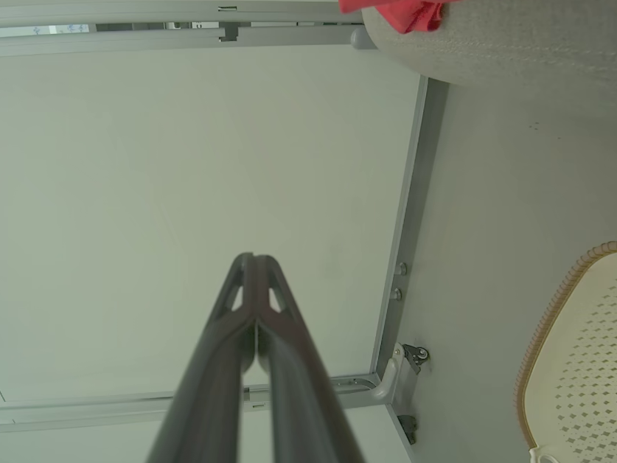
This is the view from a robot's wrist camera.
Find the seat and give the pixel. x=547, y=36
the spot at pixel x=517, y=256 further than 40 cm from cam
Answer yes or no. Yes
In this picture, how far from the camera is the spot at pixel x=450, y=203? No need to be exact. Approx. 88 cm
